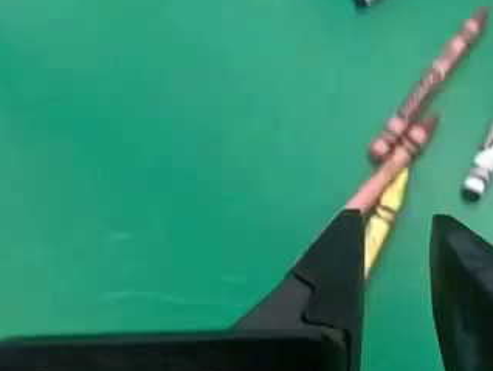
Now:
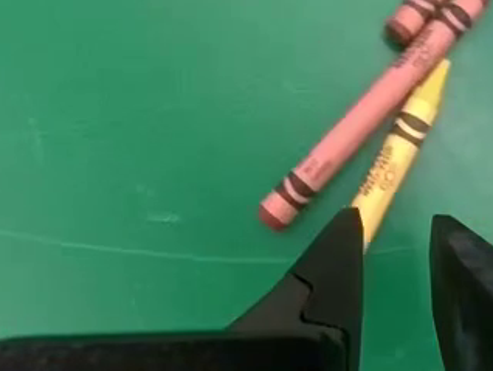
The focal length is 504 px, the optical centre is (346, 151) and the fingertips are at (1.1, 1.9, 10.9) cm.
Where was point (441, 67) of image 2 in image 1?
[403, 174]
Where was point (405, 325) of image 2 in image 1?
[389, 347]
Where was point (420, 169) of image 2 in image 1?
[391, 243]
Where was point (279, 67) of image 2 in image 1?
[302, 180]
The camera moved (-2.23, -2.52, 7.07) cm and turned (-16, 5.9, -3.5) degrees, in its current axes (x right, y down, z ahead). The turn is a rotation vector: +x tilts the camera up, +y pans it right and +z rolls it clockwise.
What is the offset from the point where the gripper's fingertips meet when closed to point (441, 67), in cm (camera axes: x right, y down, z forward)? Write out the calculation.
Same point in image 1: (403, 174)
Lens distortion: small
Corrected for the turn = (403, 174) rotated by (16, -5.9, 3.5) degrees = (354, 33)
Shift in x = 354 − 441 = -87 px
Pixels from centre = 354 − 346 = 8 px
Depth = (focal length × move right − pixels from centre × move ahead) / shift = (504 × (-2.23) − 8 × 7.07) / (-87) = (-1123.92 − 56.56) / (-87) = -1180.48 / (-87) = 13.6 cm
Right of the camera = (x − centre x) × depth / focal length = (441 − 346) × 13.6 / 504 = 2.6 cm
Down from the camera = (y − centre y) × depth / focal length = (67 − 151) × 13.6 / 504 = -2.3 cm
Offset = (right, down, depth) − fingertips = (2.6, -2.3, 13.6) − (1.1, 1.9, 10.9) = (1.5, -4.2, 2.7) cm
Would closing now pinch that exact spot? no
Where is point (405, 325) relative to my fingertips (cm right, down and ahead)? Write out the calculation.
Same point in image 1: (389, 347)
Lens distortion: small
Corrected for the turn = (389, 347) rotated by (16, -5.9, 3.5) degrees = (329, 198)
Shift in y = 198 − 325 = -127 px
Pixels from centre = 198 − 151 = 47 px
Depth = (focal length × move down − pixels from centre × move ahead) / shift = (504 × (-2.52) − 47 × 7.07) / (-127) = (-1270.08 − 332.29) / (-127) = -1602.37 / (-127) = 12.6 cm
Right of the camera = (x − centre x) × depth / focal length = (405 − 346) × 12.6 / 504 = 1.5 cm
Down from the camera = (y − centre y) × depth / focal length = (325 − 151) × 12.6 / 504 = 4.4 cm
Offset = (right, down, depth) − fingertips = (1.5, 4.4, 12.6) − (1.1, 1.9, 10.9) = (0.4, 2.5, 1.7) cm
Would closing now pinch that exact spot? no
